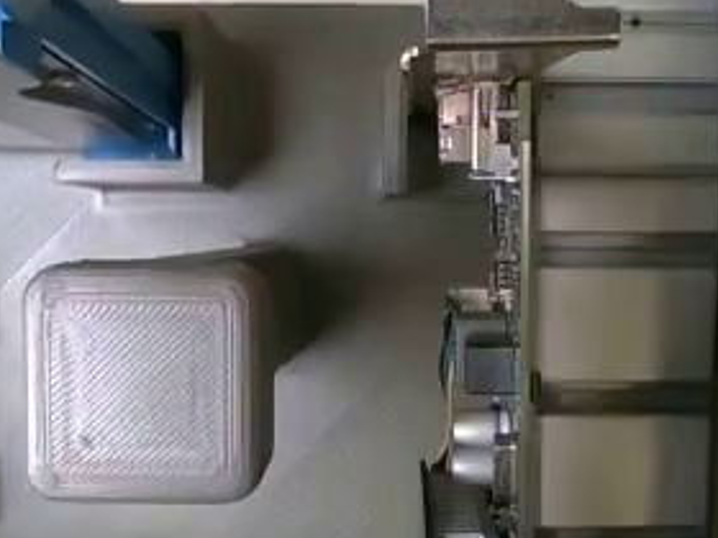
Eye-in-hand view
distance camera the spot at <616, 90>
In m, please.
0.262
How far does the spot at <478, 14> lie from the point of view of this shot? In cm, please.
12.7
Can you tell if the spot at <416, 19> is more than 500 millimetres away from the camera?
No
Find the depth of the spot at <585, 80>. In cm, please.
26.2
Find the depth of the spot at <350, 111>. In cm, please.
26.0
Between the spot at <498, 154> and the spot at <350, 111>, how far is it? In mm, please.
119
